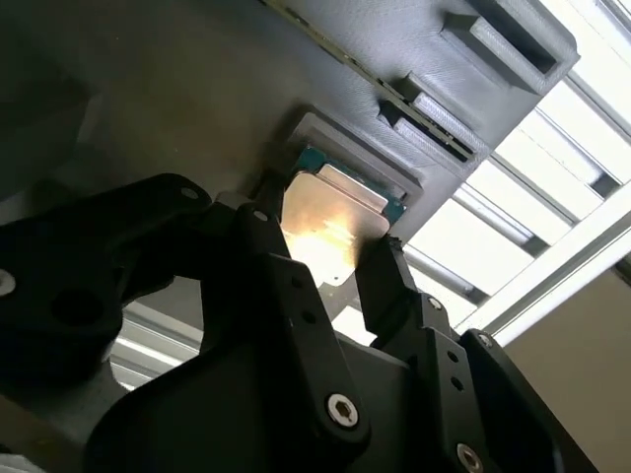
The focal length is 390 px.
From this vantage point, how far off is the surface at x=89, y=34? approximately 13.7 cm
From this vantage point, how far off is the surface at x=370, y=20? approximately 13.6 cm
Compared with the surface at x=430, y=122, is the surface at x=538, y=353 closer to the camera? Return a boolean. false
what depth is the surface at x=90, y=19 at approximately 13.5 cm
Estimate the distance from the camera to the surface at x=235, y=376. approximately 6.9 cm
is the camera less than 10 cm away from the surface at x=498, y=104
Return a boolean. false
Measure the straight-line distance from the surface at x=498, y=104 to the surface at x=235, y=376. approximately 14.0 cm
